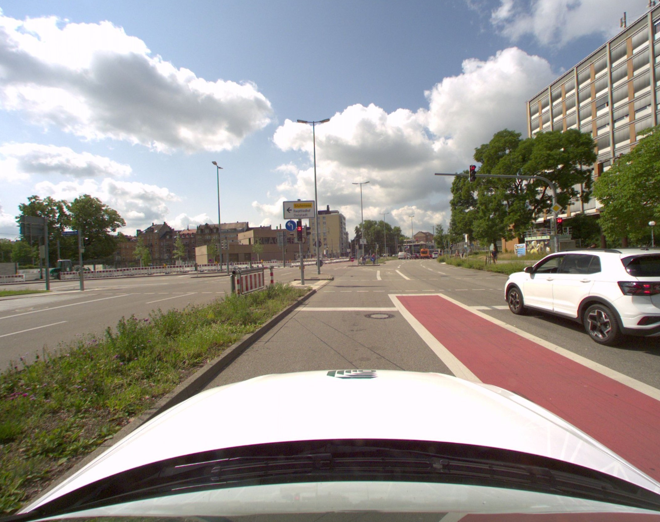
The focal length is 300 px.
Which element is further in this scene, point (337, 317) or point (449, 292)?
point (449, 292)

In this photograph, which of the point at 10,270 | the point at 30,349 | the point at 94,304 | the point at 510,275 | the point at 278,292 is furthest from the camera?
the point at 10,270

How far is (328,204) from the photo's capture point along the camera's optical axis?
16.4 metres

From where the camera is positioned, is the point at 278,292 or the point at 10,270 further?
the point at 10,270

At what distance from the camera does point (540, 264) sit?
6.53 metres

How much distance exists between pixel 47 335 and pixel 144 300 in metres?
5.29

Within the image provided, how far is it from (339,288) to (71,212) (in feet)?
308

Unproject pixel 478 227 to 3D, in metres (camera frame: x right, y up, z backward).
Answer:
(12.29, 2.68, -24.10)

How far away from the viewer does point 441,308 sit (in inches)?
323

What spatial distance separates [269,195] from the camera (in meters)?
16.2

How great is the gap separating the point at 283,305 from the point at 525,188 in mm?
45386

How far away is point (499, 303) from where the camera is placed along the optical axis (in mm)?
8677

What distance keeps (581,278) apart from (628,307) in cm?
93

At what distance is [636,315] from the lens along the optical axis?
419 cm

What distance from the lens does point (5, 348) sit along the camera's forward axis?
18.9 feet

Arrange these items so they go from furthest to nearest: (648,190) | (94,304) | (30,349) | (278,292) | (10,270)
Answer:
(10,270) > (648,190) > (94,304) > (278,292) > (30,349)

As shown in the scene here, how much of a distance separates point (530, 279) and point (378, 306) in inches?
156

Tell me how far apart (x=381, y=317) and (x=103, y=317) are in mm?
7326

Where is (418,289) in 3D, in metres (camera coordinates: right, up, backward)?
(3.86, -1.24, -12.98)

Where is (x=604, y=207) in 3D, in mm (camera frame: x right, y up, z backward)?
(14908, 2843, -15498)

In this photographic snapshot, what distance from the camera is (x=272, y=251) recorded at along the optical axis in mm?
65123

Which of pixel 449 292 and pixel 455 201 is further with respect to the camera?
pixel 455 201

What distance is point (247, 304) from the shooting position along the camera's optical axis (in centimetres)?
688
